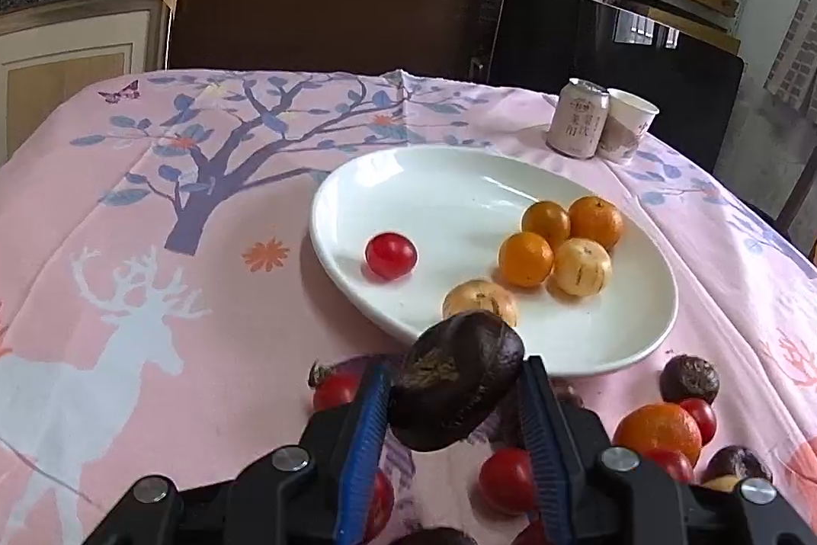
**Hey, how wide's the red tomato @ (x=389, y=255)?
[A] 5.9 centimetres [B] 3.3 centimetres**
B

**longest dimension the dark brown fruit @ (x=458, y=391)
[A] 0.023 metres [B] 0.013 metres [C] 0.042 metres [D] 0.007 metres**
C

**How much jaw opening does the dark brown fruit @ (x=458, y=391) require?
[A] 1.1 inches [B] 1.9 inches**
A

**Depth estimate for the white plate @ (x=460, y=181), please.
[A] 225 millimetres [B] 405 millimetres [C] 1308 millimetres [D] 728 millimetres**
B

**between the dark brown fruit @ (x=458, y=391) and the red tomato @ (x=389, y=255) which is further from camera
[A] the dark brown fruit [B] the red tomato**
B

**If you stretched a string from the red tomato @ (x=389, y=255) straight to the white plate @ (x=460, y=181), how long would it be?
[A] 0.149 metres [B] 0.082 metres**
A

